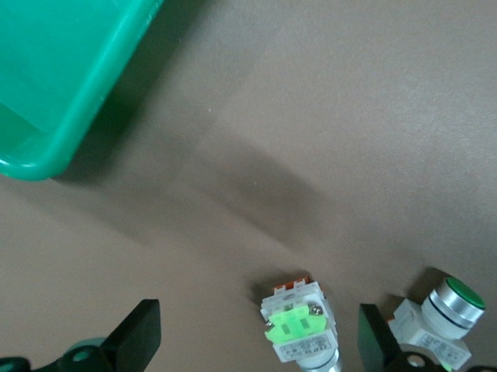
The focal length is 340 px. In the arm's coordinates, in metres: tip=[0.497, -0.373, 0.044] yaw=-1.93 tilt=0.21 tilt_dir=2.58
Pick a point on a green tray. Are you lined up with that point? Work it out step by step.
Green tray: pixel (70, 37)
Spot straight below the gripper: (268, 269)
Error right in the image ≈ -0.098 m
Error up in the image ≈ 0.137 m
Image right, in the arm's axes = (cos(yaw), sin(yaw)) = (cos(-1.93), sin(-1.93)) = (-0.352, -0.936)
Image up, in the arm's axes = (-sin(yaw), cos(yaw)) = (0.936, -0.352)
Move = error right × image right + error up × image up = -0.098 × (-0.352, -0.936) + 0.137 × (0.936, -0.352) = (0.163, 0.044) m
Goal = tip + move = (0.497, -0.373) + (0.163, 0.044) = (0.660, -0.329) m
Length of the move = √(0.163² + 0.044²) = 0.169 m
Lined up (within 0.02 m)? 0.169 ≥ 0.02, so no
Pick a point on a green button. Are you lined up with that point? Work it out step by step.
Green button: pixel (463, 291)
Spot straight below the gripper: (268, 269)
Error right in the image ≈ 0.115 m
Error up in the image ≈ -0.005 m
Image right, in the arm's axes = (cos(yaw), sin(yaw)) = (cos(-1.93), sin(-1.93)) = (-0.352, -0.936)
Image up, in the arm's axes = (-sin(yaw), cos(yaw)) = (0.936, -0.352)
Move = error right × image right + error up × image up = 0.115 × (-0.352, -0.936) + (-0.005) × (0.936, -0.352) = (-0.045, -0.106) m
Goal = tip + move = (0.497, -0.373) + (-0.045, -0.106) = (0.452, -0.479) m
Length of the move = √((-0.045)² + (-0.106)²) = 0.115 m
Lined up (within 0.02 m)? 0.115 ≥ 0.02, so no
